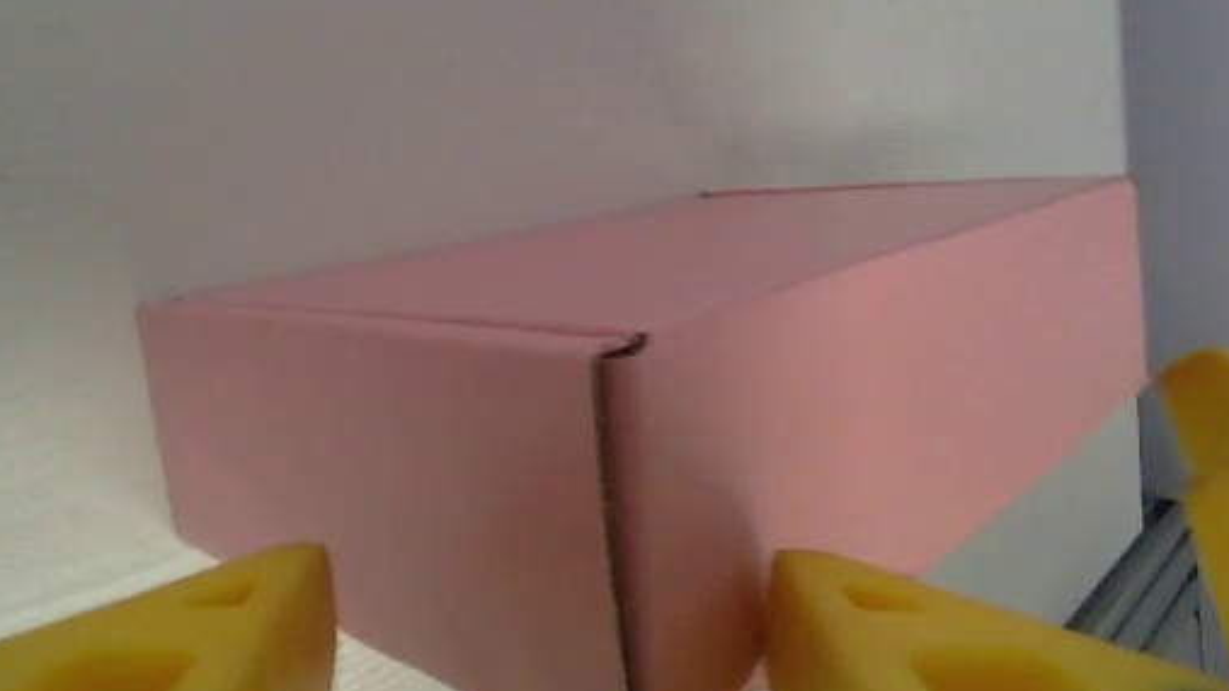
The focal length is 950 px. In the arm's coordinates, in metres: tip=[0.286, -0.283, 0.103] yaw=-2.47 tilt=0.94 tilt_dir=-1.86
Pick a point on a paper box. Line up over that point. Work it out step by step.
Paper box: pixel (549, 442)
Where the gripper would land: (568, 595)
Offset right in the picture ≈ -0.009 m
Offset up in the picture ≈ 0.017 m
Picture right, in the arm's axes = (cos(yaw), sin(yaw)) = (cos(-2.47), sin(-2.47)) = (-0.783, -0.622)
Picture up, in the arm's axes = (-sin(yaw), cos(yaw)) = (0.622, -0.783)
Move = offset right · picture right + offset up · picture up = -0.009 · (-0.783, -0.622) + 0.017 · (0.622, -0.783) = (0.018, -0.008) m
New position = tip + move = (0.286, -0.283) + (0.018, -0.008) = (0.304, -0.291) m
Distance to move = √(0.018² + (-0.008)²) = 0.01970 m
Lined up to begin with (within 0.02 m)? 0.01970 < 0.02, so yes
